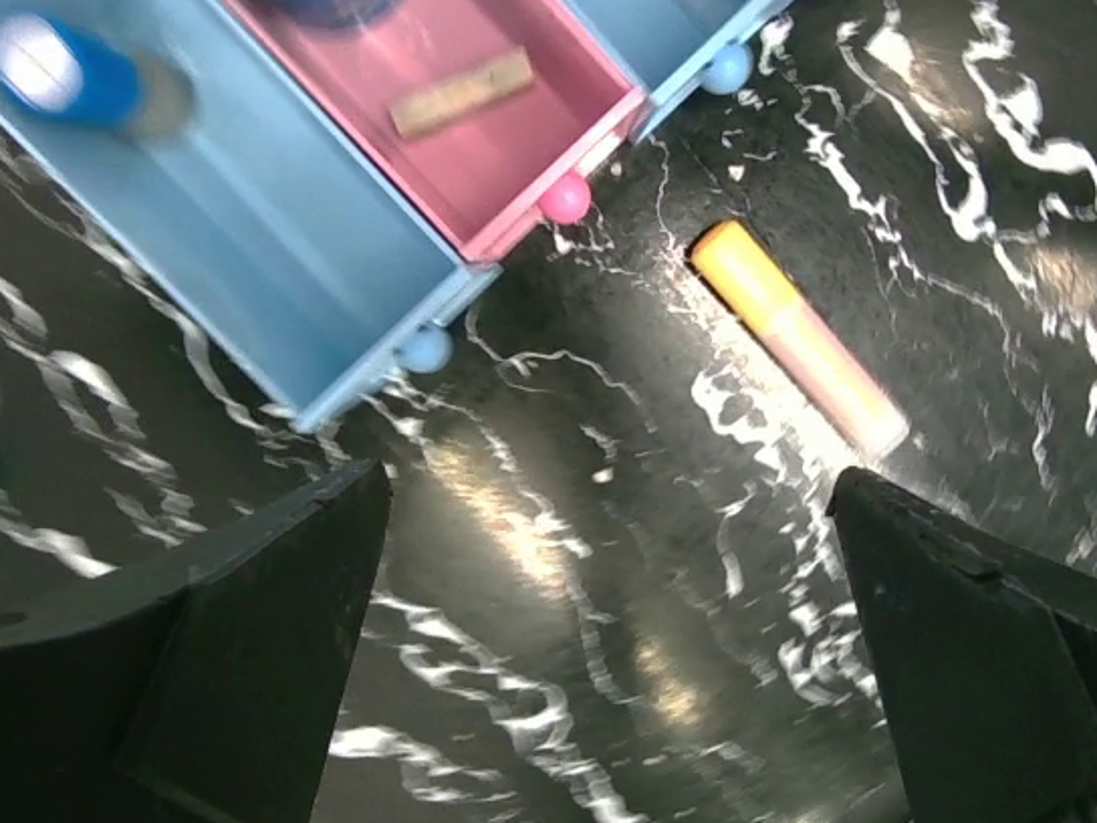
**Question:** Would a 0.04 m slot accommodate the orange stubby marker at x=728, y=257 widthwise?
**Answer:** Yes

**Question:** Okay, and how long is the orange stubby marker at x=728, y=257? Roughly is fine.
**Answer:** Tip to tip, the orange stubby marker at x=728, y=257 measures about 0.12 m.

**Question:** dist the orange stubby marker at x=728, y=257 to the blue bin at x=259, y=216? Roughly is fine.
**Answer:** distance from the orange stubby marker at x=728, y=257 to the blue bin at x=259, y=216 is roughly 0.18 m

